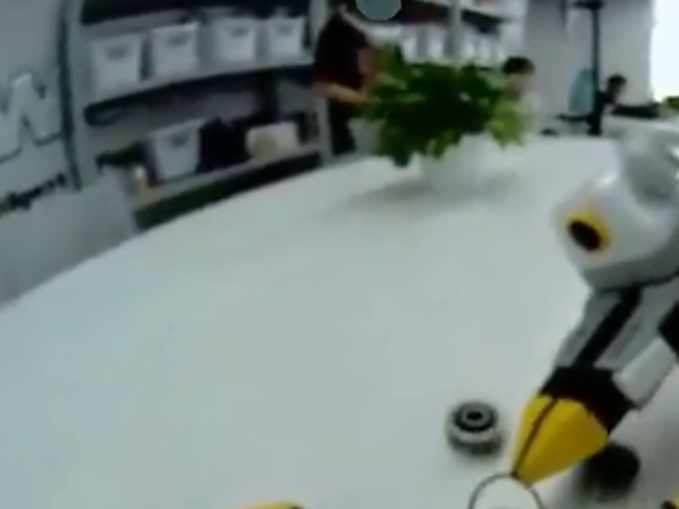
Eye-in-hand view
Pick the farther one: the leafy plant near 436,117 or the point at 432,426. The leafy plant near 436,117.
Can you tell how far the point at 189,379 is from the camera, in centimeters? 41.5 cm.
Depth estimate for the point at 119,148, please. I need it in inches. 92.2 in.
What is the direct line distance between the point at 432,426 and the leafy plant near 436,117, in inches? 26.4 in.
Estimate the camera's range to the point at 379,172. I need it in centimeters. 122.0 cm.
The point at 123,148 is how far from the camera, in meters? 2.355 m.
